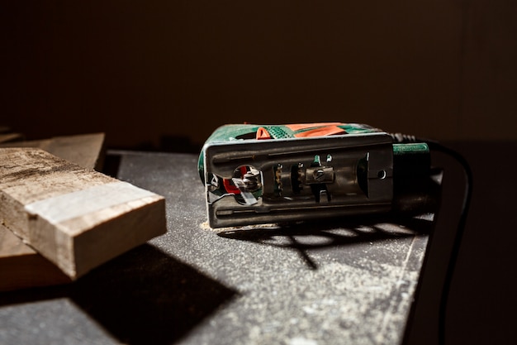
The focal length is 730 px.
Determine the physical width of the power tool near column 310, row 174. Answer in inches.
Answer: Around 3.3 inches, I'd say.
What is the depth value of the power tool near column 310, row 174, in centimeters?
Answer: 64.0 centimeters.
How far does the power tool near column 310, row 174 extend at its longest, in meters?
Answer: around 0.205 meters
